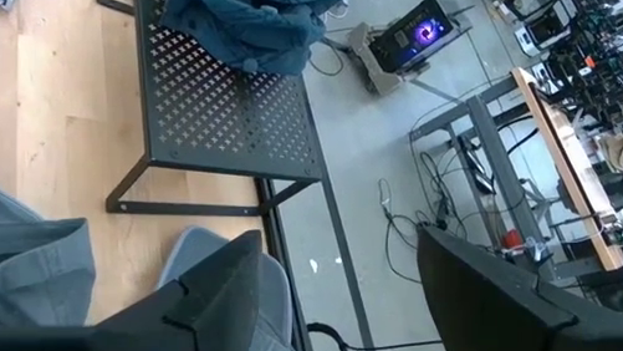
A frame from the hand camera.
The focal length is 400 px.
[request] xyz of the darker blue hat relative to the camera, in centimeters, axes x right, y down, z forward.
[reply] -4.9, -17.3, 39.5
